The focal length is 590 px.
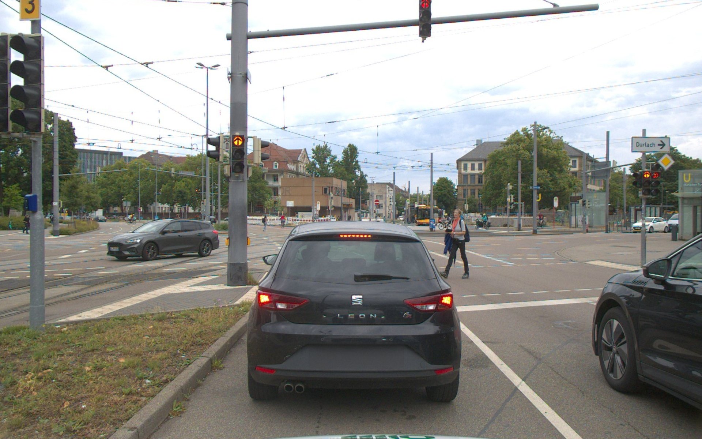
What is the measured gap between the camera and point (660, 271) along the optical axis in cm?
463

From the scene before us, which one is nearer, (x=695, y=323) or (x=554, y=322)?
(x=695, y=323)

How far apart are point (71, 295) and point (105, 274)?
15.3ft

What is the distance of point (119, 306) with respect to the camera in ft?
33.2

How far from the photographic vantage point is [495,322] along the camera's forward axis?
8778mm

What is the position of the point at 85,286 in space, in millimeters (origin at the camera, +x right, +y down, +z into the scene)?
(-6161, 1531, 13417)

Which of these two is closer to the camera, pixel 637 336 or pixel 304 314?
pixel 304 314

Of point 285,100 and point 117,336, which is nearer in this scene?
point 117,336

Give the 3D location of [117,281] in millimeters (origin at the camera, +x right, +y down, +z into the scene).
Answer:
(-5964, 1550, 14717)

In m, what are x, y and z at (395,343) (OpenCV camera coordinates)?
(0.29, 0.90, 4.37)

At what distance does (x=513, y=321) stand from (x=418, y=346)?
199 inches

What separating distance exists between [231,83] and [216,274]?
4.98 meters

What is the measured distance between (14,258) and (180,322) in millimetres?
18707

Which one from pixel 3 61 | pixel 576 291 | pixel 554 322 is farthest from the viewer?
pixel 576 291

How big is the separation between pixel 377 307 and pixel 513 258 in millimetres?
20434

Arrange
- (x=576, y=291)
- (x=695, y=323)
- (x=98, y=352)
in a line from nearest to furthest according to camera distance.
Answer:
(x=695, y=323) → (x=98, y=352) → (x=576, y=291)

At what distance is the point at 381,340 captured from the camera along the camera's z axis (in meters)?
4.26

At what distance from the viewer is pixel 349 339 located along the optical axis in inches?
166

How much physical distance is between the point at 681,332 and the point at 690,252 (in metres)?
0.62

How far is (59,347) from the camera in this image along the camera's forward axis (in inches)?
247

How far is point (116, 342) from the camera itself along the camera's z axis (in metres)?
6.59

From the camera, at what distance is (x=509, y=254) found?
84.6 feet

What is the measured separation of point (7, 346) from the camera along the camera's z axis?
6.57 meters
